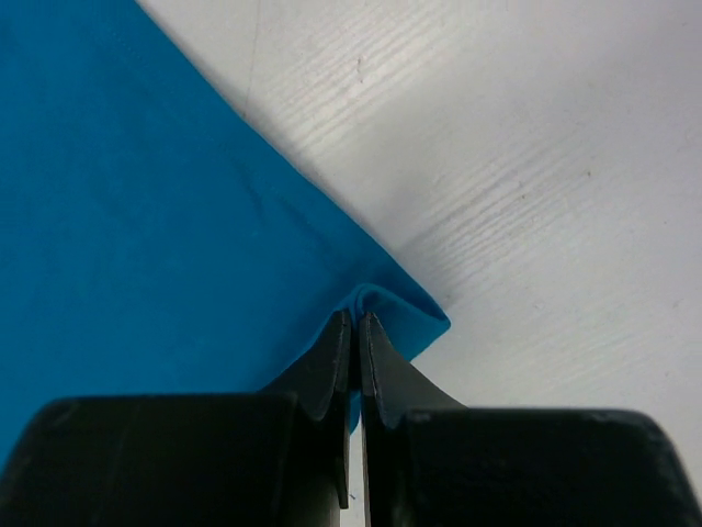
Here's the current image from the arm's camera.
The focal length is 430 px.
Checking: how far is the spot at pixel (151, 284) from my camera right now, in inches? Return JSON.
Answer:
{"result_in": 7.7}
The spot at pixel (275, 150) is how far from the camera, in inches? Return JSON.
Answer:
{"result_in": 6.7}
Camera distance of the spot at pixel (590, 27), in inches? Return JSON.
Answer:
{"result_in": 5.9}
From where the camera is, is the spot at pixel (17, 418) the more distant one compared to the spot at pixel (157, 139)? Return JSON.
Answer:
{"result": true}
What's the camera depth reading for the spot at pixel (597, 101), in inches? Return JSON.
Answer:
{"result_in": 6.2}
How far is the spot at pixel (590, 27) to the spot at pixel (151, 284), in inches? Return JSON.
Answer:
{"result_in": 8.0}
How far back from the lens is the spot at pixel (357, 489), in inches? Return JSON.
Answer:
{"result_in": 9.0}
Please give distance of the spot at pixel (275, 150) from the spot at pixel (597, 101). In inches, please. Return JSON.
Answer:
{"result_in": 4.8}
